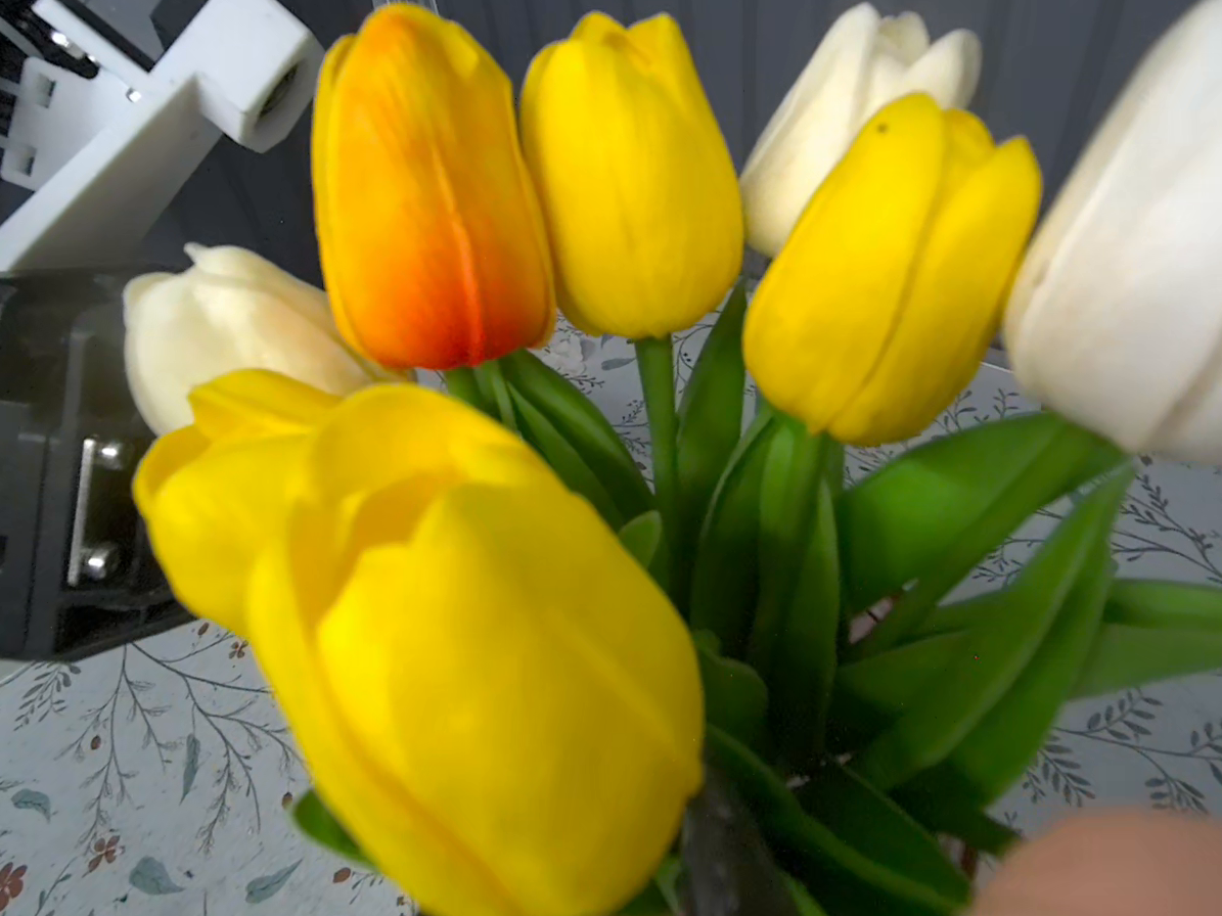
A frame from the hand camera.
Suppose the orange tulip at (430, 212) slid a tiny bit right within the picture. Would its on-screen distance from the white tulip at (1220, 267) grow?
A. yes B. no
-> B.
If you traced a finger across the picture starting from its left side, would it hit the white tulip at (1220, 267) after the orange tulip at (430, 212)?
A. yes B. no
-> A.
